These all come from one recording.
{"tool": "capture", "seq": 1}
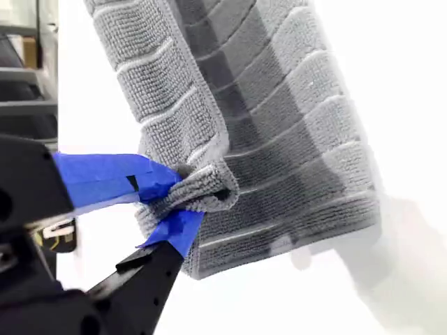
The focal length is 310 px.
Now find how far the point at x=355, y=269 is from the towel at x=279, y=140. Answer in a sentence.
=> I'd say 8.4 cm.
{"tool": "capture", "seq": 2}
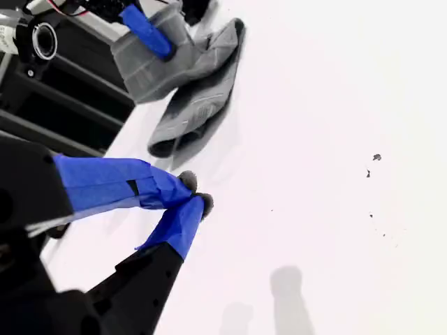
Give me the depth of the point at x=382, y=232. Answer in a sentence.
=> The camera is 13.3 cm from the point at x=382, y=232.
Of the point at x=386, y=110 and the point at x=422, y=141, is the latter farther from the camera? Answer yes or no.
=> No
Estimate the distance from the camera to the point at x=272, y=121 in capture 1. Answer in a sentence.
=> The point at x=272, y=121 in capture 1 sits about 18.1 cm away.
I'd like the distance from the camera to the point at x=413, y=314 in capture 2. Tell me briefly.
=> Looks like 11.1 cm.
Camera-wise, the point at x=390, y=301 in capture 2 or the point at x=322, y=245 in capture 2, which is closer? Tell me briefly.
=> Looks like the point at x=390, y=301 in capture 2.
